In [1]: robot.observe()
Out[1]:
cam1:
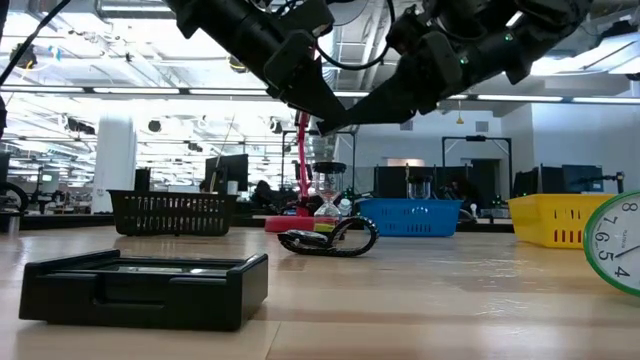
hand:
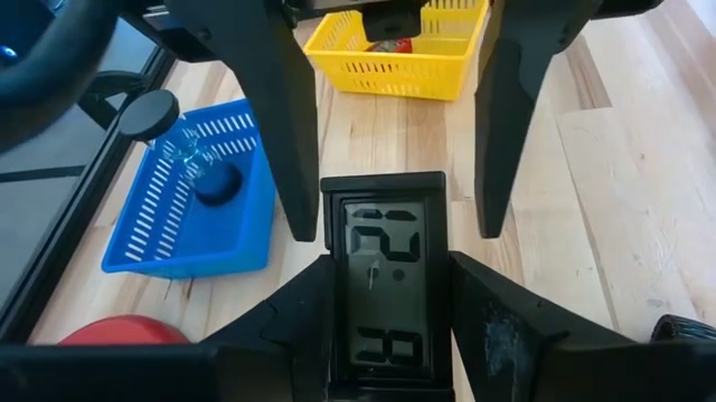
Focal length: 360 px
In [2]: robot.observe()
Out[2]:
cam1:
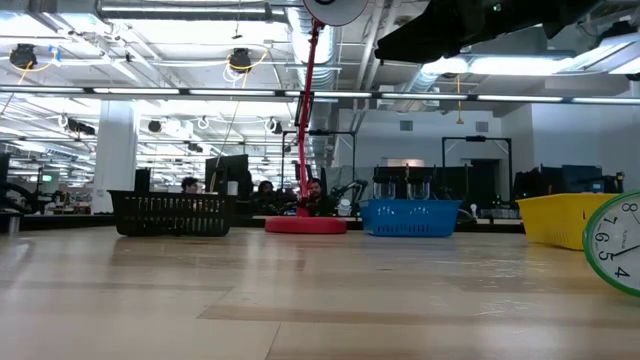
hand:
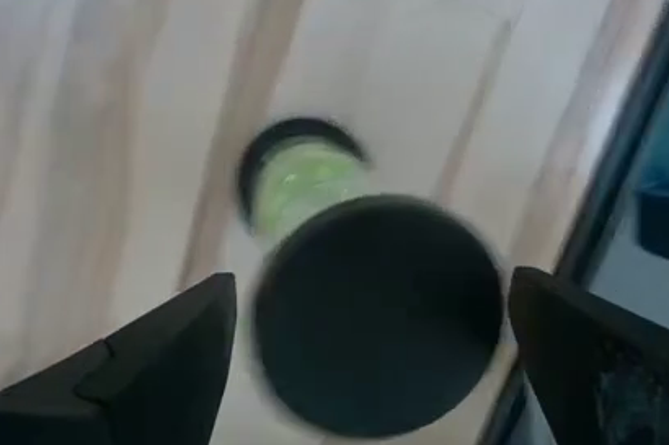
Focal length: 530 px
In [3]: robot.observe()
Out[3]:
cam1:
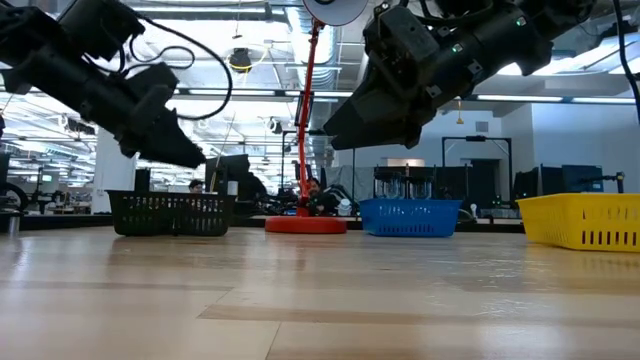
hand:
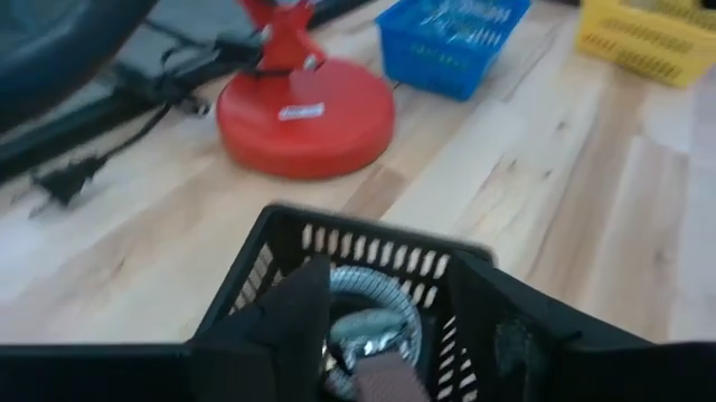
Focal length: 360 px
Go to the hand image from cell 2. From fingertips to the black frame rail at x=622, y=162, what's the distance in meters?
About 0.144 m.
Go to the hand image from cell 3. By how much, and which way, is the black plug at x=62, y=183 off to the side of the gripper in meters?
Left: 0.201 m.
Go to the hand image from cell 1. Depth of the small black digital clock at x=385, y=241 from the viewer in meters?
About 0.100 m.
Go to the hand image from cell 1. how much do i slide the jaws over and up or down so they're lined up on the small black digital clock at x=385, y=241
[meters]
Left: 0.003 m and up: 0.011 m.
